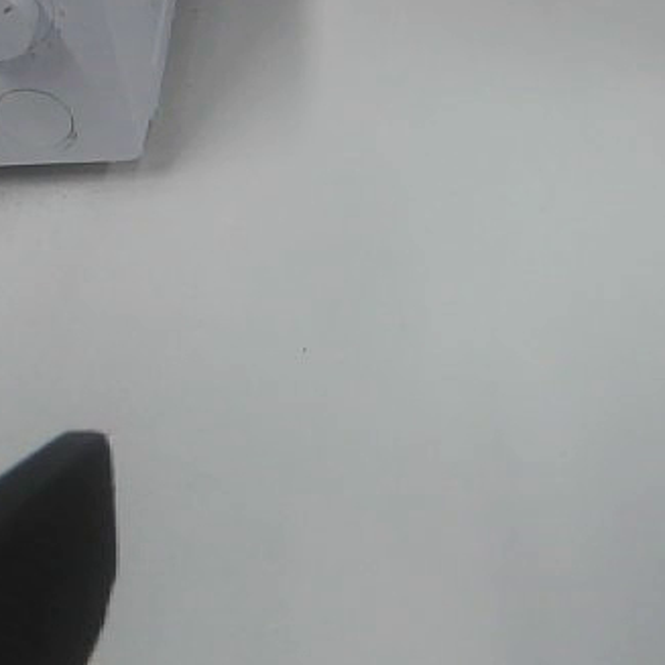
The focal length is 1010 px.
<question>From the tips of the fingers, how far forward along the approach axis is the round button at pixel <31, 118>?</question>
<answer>37.7 cm.</answer>
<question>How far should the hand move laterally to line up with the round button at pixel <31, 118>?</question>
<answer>Probably 18.7 cm left.</answer>
